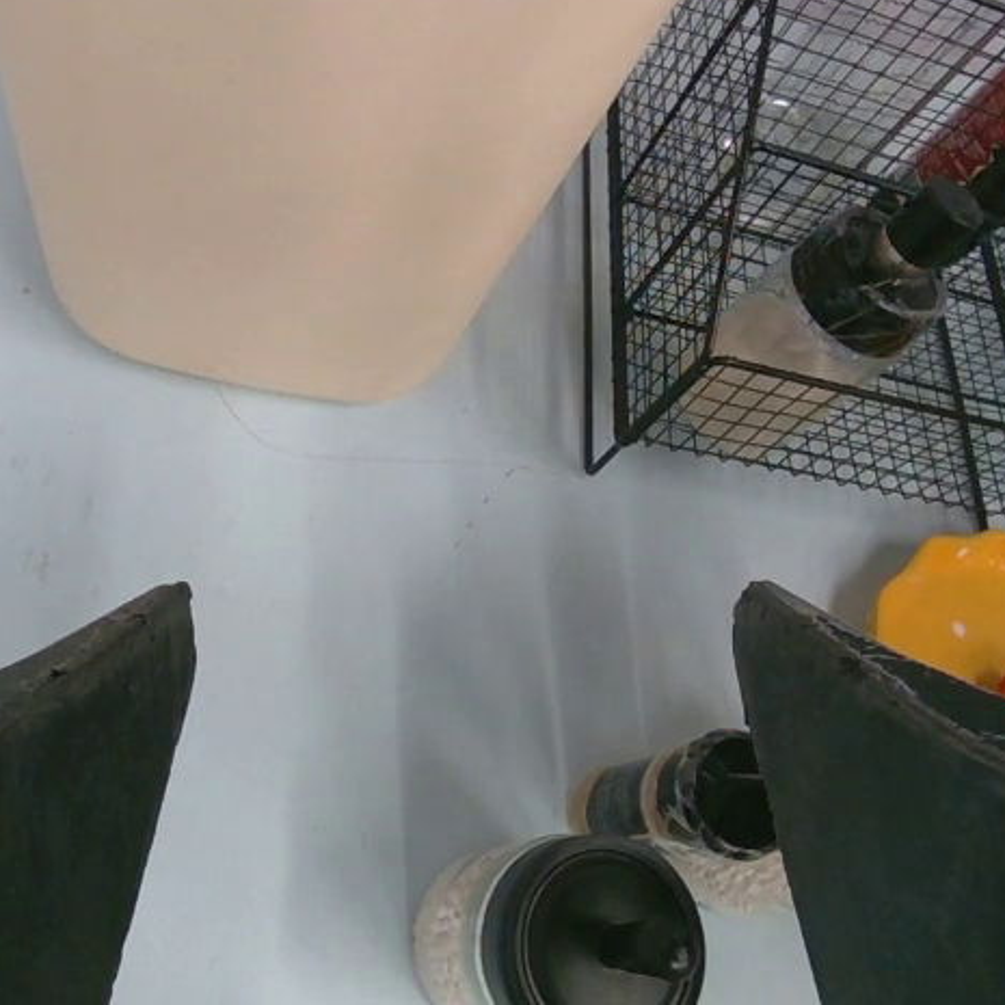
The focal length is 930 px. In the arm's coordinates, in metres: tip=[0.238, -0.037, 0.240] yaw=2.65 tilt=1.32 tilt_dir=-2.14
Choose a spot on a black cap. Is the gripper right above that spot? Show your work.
Black cap: at (595, 939)
Where the gripper would land: (292, 789)
Offset right in the image ≈ 0.077 m
Offset up in the image ≈ -0.051 m
Image right, in the arm's axes = (cos(yaw), sin(yaw)) = (cos(2.65), sin(2.65)) = (-0.882, 0.472)
Image up, in the arm's axes = (-sin(yaw), cos(yaw)) = (-0.472, -0.882)
Move = offset right × image right + offset up × image up = 0.077 × (-0.882, 0.472) + (-0.051) × (-0.472, -0.882) = (-0.044, 0.081) m
Goal = tip + move = (0.238, -0.037) + (-0.044, 0.081) = (0.194, 0.044) m
Length of the move = √((-0.044)² + 0.081²) = 0.092 m
Lined up (within 0.02 m)? 0.092 ≥ 0.02, so no
